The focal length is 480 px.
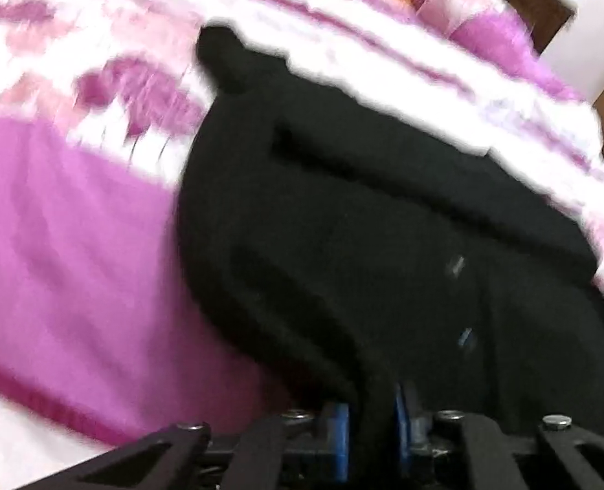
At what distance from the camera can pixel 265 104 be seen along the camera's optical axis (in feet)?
1.028

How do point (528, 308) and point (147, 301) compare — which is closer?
point (147, 301)

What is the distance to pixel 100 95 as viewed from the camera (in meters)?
0.264

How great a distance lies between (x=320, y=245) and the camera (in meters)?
0.250

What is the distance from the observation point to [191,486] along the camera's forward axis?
0.079 m

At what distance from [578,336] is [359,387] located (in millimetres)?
240

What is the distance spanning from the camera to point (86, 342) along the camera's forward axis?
0.166 m

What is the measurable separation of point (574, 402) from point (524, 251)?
0.452ft

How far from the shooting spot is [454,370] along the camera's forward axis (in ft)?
0.755

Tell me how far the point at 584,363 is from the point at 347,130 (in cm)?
23.3

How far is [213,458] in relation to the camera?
8.6 cm

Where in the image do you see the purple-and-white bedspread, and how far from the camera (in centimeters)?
[19, 210], 18.8 centimeters

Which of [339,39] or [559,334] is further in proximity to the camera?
[339,39]

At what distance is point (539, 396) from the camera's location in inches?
9.44

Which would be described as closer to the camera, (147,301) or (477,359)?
(147,301)

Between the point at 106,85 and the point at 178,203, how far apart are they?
0.115 metres

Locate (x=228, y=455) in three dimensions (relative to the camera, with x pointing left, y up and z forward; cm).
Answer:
(1.5, -4.0, 8.8)

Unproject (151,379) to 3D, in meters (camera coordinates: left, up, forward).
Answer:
(0.057, -0.048, 0.169)
